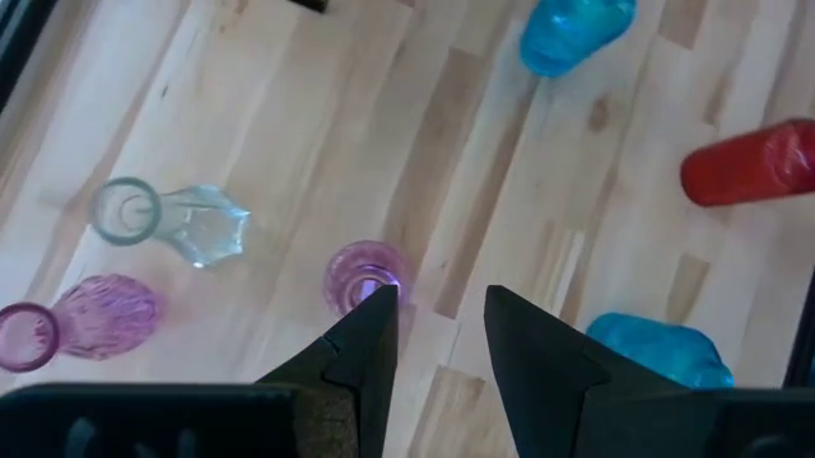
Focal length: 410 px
Of two statements, 'the blue vase near (573, 26) is left of the centre' and 'the blue vase near (573, 26) is right of the centre', which is true, the second or the first? the second
To measure how far the ribbed pink vase near (99, 322) is from the gripper, holding the tape's zero end at the gripper, which way would the tape run as seen from the camera, left or right? left
Which direction, left or right, would the blue vase near (573, 26) need to go to end up on the other side of the ribbed pink vase near (99, 322) as seen by the camera? left
